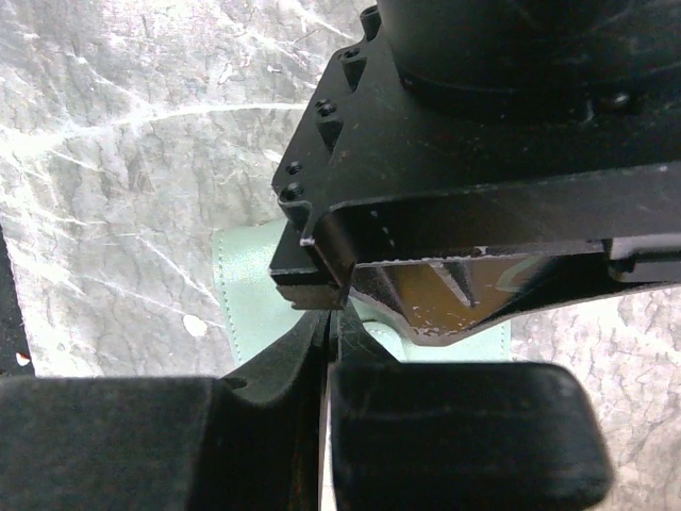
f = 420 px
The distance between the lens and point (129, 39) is fourteen centimetres.
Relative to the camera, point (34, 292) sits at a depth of seventeen centimetres.
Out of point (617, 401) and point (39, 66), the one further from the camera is point (617, 401).
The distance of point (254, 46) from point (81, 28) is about six centimetres.
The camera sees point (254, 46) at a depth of fourteen centimetres.
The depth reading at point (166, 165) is sixteen centimetres.
